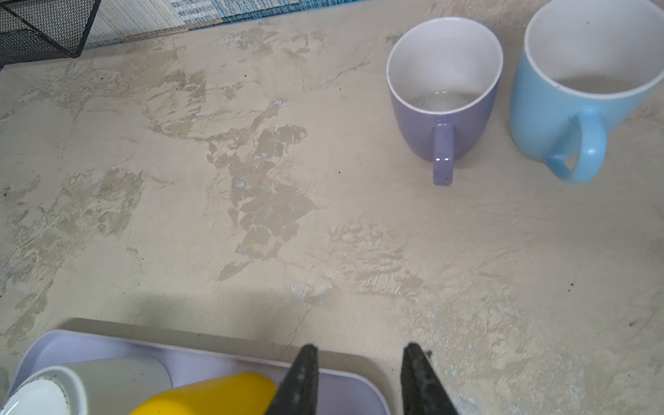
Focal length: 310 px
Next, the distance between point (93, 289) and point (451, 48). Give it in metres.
0.440
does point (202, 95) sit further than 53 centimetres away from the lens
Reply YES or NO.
NO
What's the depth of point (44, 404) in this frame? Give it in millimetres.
241
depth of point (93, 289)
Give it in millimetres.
374
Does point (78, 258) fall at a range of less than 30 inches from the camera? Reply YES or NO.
YES
